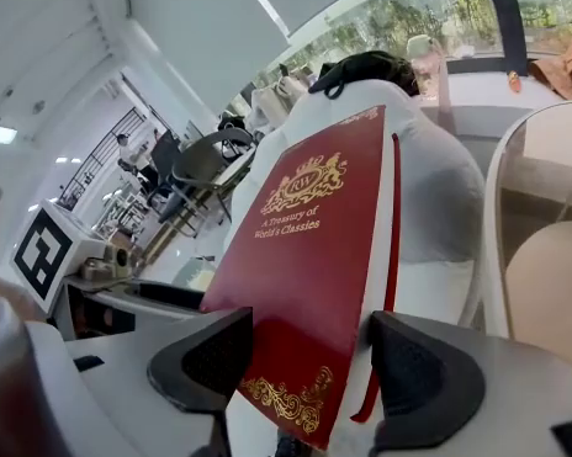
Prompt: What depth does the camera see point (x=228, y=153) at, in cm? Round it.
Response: 172 centimeters.

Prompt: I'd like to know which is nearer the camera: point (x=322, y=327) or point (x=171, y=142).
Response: Point (x=322, y=327).

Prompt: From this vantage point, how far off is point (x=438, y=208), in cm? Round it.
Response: 24 centimeters.

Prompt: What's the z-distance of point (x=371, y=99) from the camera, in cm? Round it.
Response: 33 centimeters.

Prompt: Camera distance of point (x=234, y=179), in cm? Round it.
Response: 100 centimeters.

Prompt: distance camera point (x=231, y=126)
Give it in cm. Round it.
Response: 143 centimeters.

